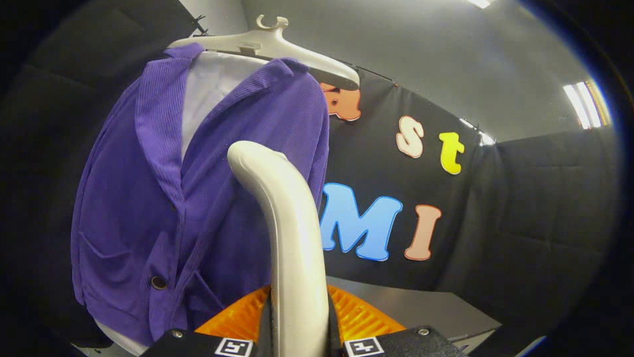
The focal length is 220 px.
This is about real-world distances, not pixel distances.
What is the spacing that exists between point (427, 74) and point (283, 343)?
1.673m

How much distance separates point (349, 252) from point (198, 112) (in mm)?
792

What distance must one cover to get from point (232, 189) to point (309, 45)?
1.297m

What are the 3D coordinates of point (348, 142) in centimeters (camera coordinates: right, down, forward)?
(13.5, -17.5, 90.8)

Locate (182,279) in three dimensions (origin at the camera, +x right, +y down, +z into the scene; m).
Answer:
(-0.136, 0.117, 0.168)

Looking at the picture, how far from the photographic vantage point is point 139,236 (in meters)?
0.184

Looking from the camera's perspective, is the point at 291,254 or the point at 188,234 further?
the point at 188,234

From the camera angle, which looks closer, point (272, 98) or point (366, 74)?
point (272, 98)

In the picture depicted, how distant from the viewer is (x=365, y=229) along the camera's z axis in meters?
0.855

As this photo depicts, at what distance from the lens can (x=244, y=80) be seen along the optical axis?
0.754 ft

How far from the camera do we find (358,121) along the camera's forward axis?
0.936 meters

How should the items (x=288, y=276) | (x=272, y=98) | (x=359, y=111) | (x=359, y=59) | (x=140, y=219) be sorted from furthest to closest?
(x=359, y=59) → (x=359, y=111) → (x=272, y=98) → (x=140, y=219) → (x=288, y=276)

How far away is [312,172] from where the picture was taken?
0.927 feet

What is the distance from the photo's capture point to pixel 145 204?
0.188 meters

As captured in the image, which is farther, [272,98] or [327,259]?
[327,259]

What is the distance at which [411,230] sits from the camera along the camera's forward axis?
89.2cm

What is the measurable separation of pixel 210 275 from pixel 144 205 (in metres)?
0.119

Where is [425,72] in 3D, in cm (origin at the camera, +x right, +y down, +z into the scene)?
(76.7, -85.6, 120.7)

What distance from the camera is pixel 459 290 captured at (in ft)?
2.596

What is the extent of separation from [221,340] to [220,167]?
19.8cm

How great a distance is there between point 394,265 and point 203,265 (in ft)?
2.885

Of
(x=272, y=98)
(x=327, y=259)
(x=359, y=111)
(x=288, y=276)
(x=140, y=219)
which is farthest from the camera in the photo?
(x=359, y=111)

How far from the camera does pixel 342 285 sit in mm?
449
